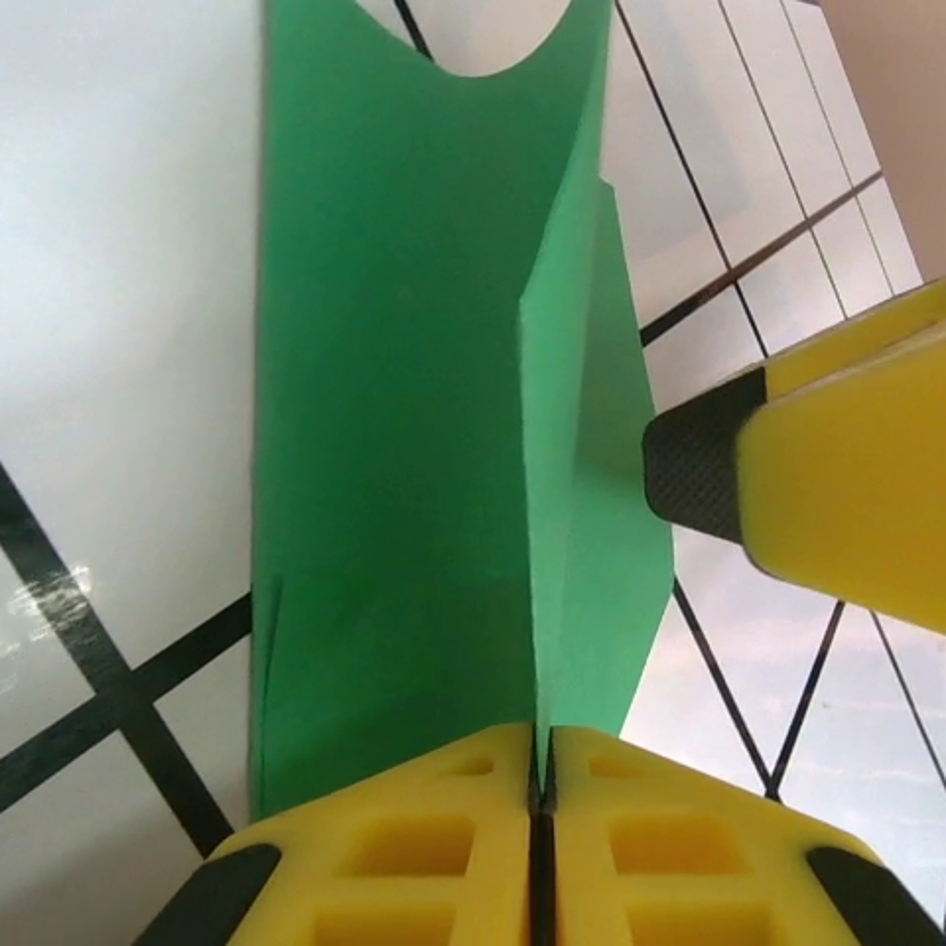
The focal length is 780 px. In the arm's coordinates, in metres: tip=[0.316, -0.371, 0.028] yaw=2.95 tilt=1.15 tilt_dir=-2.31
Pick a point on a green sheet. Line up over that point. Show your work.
Green sheet: at (464, 552)
Where the gripper would land: (440, 768)
Gap right in the picture ≈ 0.000 m
Gap up in the picture ≈ 0.031 m
Picture right, in the arm's axes = (cos(yaw), sin(yaw)) = (cos(2.95), sin(2.95)) = (-0.982, 0.190)
Picture up, in the arm's axes = (-sin(yaw), cos(yaw)) = (-0.190, -0.982)
Move = gap right * picture right + gap up * picture up = 0.000 * (-0.982, 0.190) + 0.031 * (-0.190, -0.982) = (-0.006, -0.030) m
Goal = tip + move = (0.316, -0.371) + (-0.006, -0.030) = (0.310, -0.401) m
Distance to move = sqrt((-0.006)^2 + (-0.030)^2) = 0.031 m
Lined up before moving (within 0.02 m)? 0.031 >= 0.02, so no
